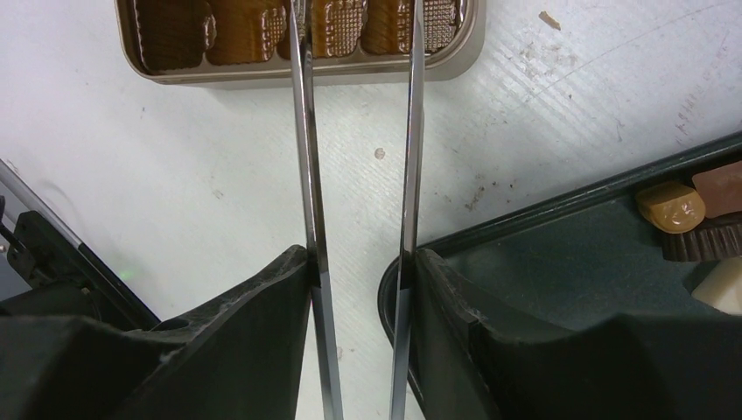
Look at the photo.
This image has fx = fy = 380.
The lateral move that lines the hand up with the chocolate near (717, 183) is 0.15 meters right.
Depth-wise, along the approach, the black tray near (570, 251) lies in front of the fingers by 0.03 meters.
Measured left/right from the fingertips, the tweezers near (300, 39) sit 0.02 meters left.
